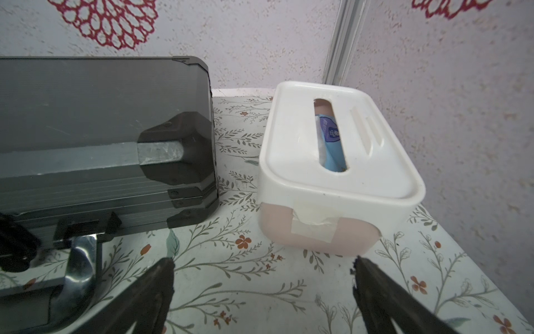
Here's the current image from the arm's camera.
In gripper-forward terms, how far away is the blue packet from the tips in mm? Digits only.
=> 152
how about the blue packet, up or down from the gripper axis in the gripper cam?
=> up
Left/right offset of the blue packet with respect to the end effector in mm? Digits only. Use signs: + is left.
=> -66
